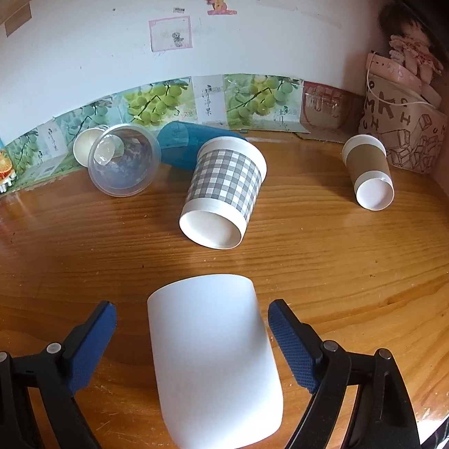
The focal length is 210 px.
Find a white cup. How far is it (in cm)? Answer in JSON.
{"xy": [231, 169], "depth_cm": 16.0}
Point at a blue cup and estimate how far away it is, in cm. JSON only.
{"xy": [181, 141], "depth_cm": 23.4}
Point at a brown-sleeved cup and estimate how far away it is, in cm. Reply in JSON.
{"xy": [363, 153], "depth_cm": 17.9}
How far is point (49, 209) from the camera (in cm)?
27.3
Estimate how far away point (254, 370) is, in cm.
8.2
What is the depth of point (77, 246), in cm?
21.3
